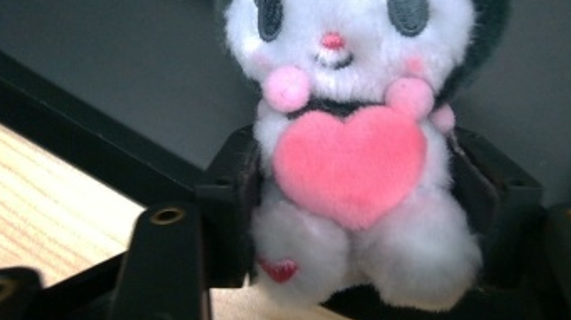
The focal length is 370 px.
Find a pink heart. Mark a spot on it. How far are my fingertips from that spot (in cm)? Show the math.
Where the fingertips would meet: at (351, 160), depth ≈ 11.2 cm
Pink heart: at (349, 161), depth ≈ 6.5 cm
Ahead = object depth − fingertip depth = 6.5 − 11.2 = -4.7 cm
Right of the fingertips ≈ -0.4 cm
Down from the fingertips ≈ -0.2 cm
Straight-line distance = √(ahead² + right² + down²) = √((-4.7)² + (-0.4)² + (-0.2)²) = 4.7 cm
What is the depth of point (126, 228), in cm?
12.6
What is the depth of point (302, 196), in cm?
6.7
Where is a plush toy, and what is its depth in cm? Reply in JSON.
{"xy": [364, 20], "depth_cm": 6.9}
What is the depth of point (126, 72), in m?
0.126
